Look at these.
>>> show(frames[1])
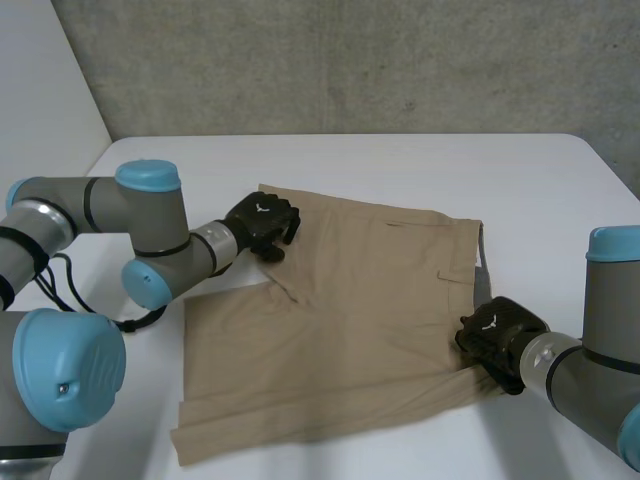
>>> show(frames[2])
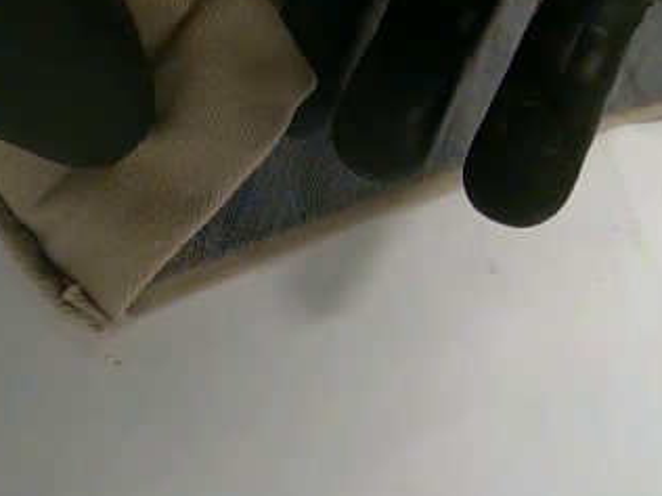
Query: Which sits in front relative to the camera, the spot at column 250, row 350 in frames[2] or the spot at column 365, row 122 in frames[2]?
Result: the spot at column 365, row 122 in frames[2]
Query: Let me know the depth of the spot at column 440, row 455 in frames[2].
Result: about 16.8 cm
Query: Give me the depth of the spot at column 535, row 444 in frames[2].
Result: about 18.2 cm
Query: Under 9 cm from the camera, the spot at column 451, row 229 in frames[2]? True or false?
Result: false
